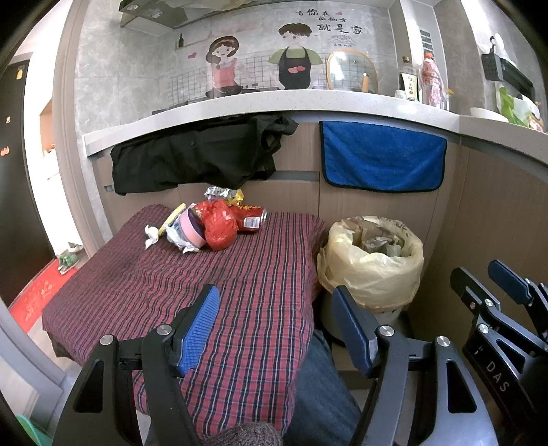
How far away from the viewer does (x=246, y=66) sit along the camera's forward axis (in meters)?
0.829

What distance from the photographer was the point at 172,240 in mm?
418

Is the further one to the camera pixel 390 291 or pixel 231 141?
pixel 231 141

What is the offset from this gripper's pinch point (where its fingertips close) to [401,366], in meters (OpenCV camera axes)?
(0.043, 0.010, -0.080)

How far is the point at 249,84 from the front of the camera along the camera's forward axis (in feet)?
2.888

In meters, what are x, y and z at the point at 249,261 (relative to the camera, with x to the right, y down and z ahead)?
(-0.050, 0.057, 0.411)

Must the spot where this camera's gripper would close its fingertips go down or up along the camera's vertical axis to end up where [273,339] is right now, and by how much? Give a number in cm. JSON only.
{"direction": "down", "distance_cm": 10.6}

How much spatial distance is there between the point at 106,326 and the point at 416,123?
2.609ft

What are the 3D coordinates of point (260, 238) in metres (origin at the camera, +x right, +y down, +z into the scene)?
(-0.032, 0.015, 0.479)

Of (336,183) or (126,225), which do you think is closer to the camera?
(336,183)

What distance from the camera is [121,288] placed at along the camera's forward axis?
33.3cm

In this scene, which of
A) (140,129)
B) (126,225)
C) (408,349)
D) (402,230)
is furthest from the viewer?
(126,225)

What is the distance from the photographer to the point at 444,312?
1.463 feet

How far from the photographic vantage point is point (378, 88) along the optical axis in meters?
0.753

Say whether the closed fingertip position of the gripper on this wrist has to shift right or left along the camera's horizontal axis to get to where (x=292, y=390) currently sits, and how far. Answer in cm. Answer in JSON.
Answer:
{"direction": "right", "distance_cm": 2.1}

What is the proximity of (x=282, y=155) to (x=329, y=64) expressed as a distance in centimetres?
55.4

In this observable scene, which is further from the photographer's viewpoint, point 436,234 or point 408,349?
point 436,234

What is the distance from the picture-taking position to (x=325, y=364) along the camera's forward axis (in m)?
0.296

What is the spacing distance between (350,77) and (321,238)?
81.3 centimetres

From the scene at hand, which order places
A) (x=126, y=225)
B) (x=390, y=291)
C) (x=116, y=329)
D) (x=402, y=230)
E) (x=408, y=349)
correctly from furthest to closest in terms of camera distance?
1. (x=126, y=225)
2. (x=402, y=230)
3. (x=390, y=291)
4. (x=116, y=329)
5. (x=408, y=349)

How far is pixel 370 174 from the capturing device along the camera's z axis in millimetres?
474

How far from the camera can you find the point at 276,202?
580 mm

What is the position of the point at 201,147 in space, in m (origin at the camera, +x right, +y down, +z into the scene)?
(-0.187, -0.217, 0.488)

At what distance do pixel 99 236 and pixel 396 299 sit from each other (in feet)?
3.649

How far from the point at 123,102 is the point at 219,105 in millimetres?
767

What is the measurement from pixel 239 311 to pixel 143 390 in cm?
19.1

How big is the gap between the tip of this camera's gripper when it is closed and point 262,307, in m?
0.195
